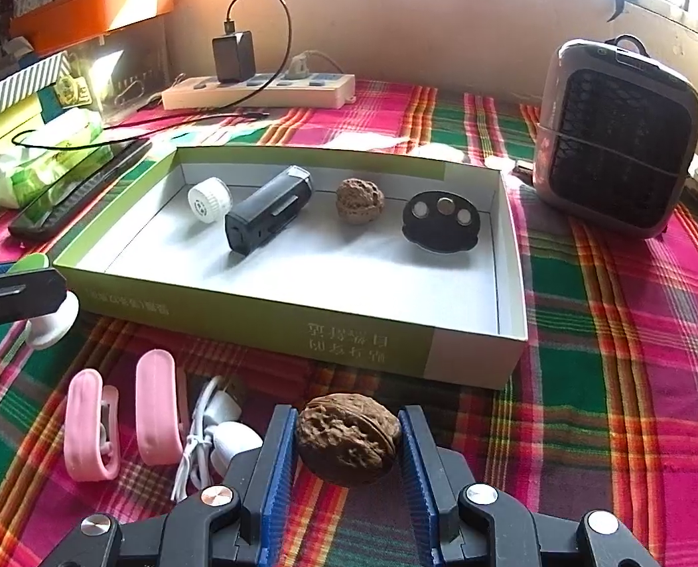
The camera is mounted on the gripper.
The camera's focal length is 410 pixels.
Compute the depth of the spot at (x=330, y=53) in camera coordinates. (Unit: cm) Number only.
55
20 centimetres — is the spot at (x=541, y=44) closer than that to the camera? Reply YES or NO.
NO.
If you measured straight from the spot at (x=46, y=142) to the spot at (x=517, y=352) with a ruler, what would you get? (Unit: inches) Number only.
18
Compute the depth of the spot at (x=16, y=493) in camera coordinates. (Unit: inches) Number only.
5
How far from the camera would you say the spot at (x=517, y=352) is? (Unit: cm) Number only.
15
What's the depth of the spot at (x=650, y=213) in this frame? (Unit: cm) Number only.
23
